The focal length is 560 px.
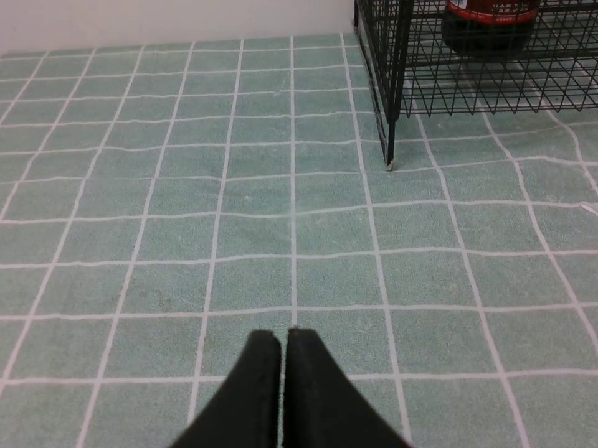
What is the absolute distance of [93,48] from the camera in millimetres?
513

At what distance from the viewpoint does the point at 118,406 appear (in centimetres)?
23.9

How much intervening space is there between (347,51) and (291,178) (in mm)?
185

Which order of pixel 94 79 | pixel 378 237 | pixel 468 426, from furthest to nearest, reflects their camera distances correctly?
pixel 94 79
pixel 378 237
pixel 468 426

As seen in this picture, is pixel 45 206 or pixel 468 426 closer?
pixel 468 426

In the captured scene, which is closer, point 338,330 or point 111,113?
point 338,330

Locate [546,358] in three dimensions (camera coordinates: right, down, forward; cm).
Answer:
(11.0, 6.0, 25.6)

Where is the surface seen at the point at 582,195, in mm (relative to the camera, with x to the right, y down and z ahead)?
(168, -17, 344)

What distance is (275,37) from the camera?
520 millimetres

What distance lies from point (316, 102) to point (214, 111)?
0.255 feet

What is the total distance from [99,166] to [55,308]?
125mm

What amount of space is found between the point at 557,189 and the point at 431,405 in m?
0.176

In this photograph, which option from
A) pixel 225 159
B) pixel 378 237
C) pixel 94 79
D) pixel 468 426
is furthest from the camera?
pixel 94 79

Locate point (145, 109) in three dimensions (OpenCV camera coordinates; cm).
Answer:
(-11.8, -8.9, 42.9)

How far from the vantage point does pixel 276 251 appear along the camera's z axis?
30.7 centimetres

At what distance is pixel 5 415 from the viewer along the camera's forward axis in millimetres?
235

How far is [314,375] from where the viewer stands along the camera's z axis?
92mm

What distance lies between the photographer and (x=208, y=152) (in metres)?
0.381

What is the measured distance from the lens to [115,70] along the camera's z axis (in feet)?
1.577

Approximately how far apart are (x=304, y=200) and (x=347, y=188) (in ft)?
0.095

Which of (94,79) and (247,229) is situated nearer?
(247,229)

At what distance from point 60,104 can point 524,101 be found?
35.3 centimetres

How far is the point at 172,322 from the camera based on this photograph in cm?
27.2
